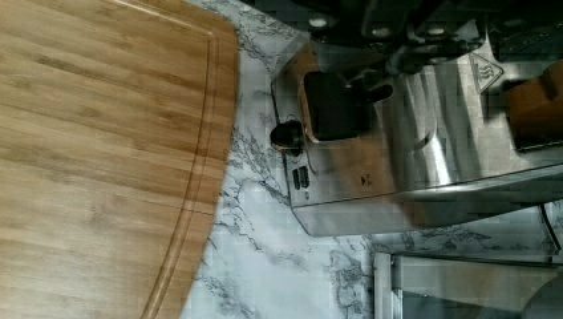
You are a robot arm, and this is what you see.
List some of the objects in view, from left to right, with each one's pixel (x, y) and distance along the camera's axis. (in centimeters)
- wooden cutting board: [117, 116], 30.9 cm
- silver metal appliance: [418, 134], 21.0 cm

